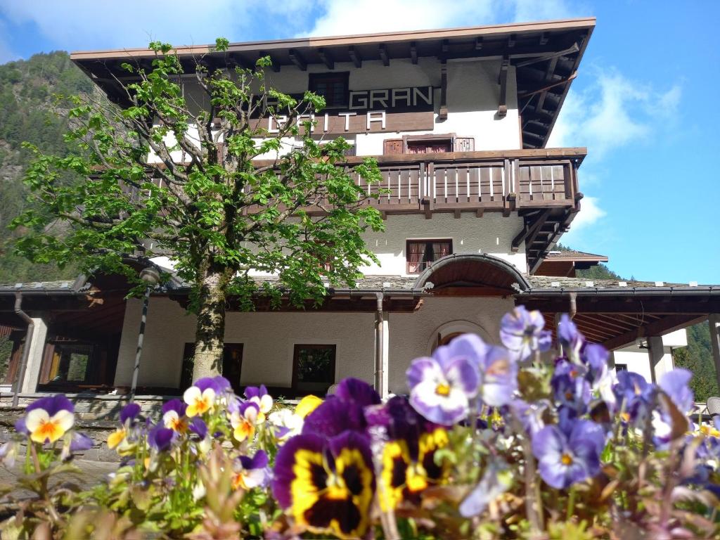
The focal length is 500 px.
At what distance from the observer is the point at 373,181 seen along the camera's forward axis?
8469mm

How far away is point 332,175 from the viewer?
8328 millimetres

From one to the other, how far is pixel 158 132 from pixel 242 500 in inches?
298

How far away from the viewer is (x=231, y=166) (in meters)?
8.78

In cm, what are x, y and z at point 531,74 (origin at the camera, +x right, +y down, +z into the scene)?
(480, -550, 1395)

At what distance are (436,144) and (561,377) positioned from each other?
42.9 feet

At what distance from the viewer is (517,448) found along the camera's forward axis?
1035 mm

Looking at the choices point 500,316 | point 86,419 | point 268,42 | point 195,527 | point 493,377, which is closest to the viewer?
point 493,377

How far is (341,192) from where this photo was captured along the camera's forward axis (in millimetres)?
8023

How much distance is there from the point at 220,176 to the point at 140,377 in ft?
22.5

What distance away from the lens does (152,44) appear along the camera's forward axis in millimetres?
7547

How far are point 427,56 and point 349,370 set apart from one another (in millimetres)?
8873

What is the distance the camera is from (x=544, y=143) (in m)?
17.4

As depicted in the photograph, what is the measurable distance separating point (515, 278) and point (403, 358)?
3.68 meters

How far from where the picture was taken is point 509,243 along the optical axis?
12055mm

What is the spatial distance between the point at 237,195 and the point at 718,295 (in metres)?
8.55

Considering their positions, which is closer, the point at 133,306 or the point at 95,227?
the point at 95,227

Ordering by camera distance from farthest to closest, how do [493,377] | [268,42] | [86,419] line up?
[268,42] > [86,419] > [493,377]

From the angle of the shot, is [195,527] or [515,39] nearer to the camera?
[195,527]

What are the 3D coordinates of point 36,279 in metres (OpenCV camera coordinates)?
(-34.52, 1.01, 53.12)

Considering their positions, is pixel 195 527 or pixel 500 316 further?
pixel 500 316

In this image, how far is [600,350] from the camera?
102 centimetres

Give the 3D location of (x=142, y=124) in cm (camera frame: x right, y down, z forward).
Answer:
(-371, -249, 847)
